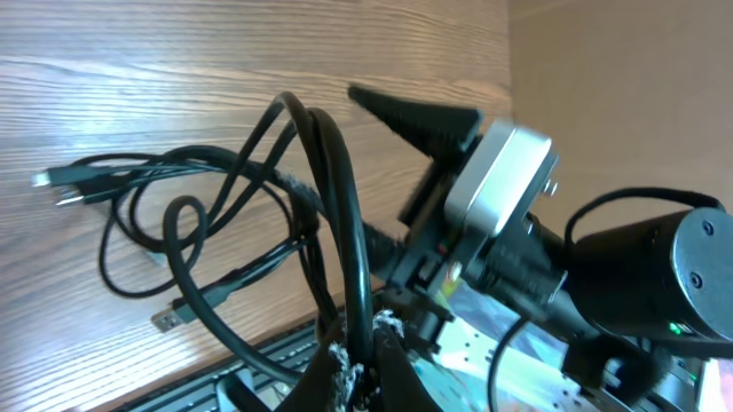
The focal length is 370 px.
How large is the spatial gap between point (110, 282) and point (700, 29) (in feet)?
3.331

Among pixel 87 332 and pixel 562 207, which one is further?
pixel 562 207

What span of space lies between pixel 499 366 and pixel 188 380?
38.1 centimetres

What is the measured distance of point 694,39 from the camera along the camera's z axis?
684 millimetres

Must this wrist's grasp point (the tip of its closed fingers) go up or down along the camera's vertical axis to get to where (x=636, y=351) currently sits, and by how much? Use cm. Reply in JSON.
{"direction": "down", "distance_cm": 5.3}

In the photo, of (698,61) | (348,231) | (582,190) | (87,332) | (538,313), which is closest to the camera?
(348,231)

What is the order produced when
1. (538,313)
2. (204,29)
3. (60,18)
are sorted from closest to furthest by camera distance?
(538,313)
(60,18)
(204,29)

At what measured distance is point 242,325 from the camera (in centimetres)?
50.2

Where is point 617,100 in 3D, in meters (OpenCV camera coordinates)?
(0.535, -0.228, 0.788)

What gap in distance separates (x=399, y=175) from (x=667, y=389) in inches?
19.93

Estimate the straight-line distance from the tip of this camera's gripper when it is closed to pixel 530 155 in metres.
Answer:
0.092

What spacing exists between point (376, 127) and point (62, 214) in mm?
446

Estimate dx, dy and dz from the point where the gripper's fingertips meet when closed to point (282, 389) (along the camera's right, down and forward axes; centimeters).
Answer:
(-12.1, 22.7, 43.1)

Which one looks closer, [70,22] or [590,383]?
[590,383]

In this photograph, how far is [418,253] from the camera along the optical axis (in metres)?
0.197

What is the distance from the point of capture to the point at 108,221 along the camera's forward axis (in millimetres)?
392

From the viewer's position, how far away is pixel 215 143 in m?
0.463

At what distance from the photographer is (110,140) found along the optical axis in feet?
1.278

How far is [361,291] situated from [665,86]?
90.8cm

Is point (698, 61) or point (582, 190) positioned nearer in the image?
point (698, 61)

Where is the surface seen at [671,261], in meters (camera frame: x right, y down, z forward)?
(0.130, 0.024, 0.157)

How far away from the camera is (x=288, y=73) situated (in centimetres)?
52.4

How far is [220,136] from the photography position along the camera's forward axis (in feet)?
1.530

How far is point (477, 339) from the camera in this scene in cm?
48.2

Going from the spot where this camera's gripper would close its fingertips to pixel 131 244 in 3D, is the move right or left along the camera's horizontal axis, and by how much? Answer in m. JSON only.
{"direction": "left", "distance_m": 0.261}

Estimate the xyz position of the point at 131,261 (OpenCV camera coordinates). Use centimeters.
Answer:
(-26.3, 6.1, 40.9)
